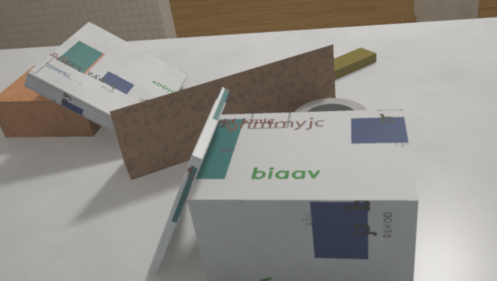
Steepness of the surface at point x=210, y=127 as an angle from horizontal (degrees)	29 degrees
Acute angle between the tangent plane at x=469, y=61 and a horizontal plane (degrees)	0 degrees
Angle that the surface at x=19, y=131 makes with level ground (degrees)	90 degrees
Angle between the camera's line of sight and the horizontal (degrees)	32 degrees
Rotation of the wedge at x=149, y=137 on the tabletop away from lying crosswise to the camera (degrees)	23 degrees
